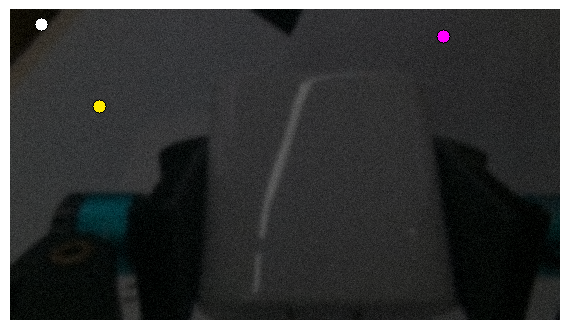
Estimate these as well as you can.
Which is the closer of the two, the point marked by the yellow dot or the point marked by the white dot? point marked by the yellow dot
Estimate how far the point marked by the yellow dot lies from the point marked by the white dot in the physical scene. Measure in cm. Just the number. 251.1
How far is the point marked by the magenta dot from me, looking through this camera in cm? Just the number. 29.1
